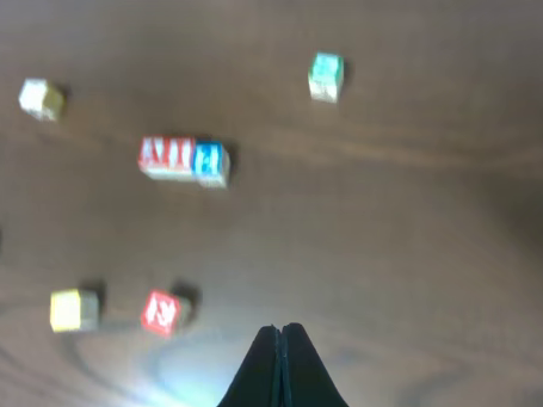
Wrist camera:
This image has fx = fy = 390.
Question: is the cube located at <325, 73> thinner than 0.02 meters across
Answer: no

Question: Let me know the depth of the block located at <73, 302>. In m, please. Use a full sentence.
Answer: The distance between the lens and the block located at <73, 302> is 0.366 meters.

